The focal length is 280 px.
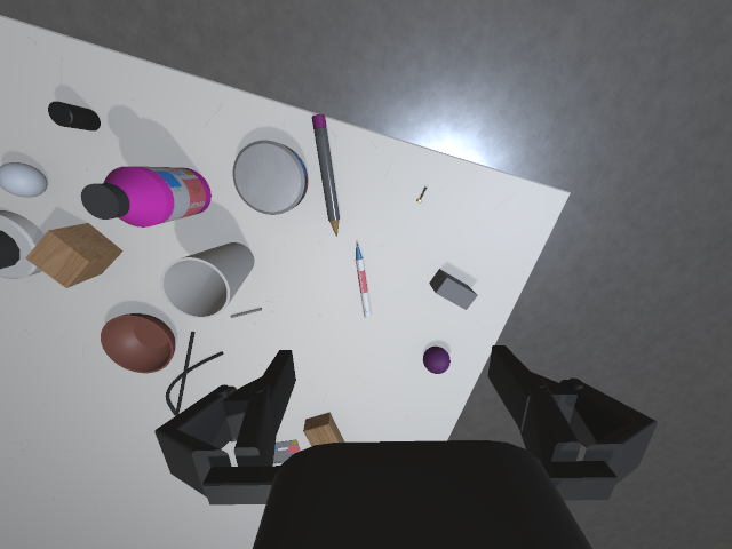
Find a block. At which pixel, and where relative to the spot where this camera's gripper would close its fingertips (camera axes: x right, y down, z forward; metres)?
(452, 289), offset (0.107, -0.025, 0.242)

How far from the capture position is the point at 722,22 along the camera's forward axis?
994 millimetres

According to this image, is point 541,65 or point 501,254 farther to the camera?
point 541,65

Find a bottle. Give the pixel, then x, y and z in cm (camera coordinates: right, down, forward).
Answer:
(148, 195), at (-20.8, -7.6, 26.6)

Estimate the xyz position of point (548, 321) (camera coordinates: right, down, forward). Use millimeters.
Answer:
(914, 238, 1397)

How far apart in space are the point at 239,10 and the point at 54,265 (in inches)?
41.56

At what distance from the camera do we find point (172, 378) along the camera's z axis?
465mm

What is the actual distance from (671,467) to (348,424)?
8.499 ft

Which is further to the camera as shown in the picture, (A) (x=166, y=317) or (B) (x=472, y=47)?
(B) (x=472, y=47)

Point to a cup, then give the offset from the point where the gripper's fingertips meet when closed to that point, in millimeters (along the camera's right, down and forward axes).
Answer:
(203, 283), offset (-219, -36, 207)

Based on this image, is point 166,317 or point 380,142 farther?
point 166,317

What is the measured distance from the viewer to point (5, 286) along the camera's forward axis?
0.400 metres

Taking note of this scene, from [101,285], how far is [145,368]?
13.8 cm

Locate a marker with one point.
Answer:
(363,283)

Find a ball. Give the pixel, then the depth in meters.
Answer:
[436,359], 0.427 meters

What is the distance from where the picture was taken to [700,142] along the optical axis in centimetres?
113.1

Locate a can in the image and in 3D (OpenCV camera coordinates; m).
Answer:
(270, 177), at (-0.113, -0.115, 0.331)

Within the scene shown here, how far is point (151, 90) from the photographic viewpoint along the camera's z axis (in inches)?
12.84

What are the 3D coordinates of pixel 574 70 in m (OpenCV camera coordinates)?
(0.770, -0.753, 1.028)

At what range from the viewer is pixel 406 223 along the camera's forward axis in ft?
1.282

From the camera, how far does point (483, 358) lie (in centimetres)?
47.5

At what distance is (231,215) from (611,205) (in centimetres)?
151.0

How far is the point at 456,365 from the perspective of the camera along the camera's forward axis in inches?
18.82
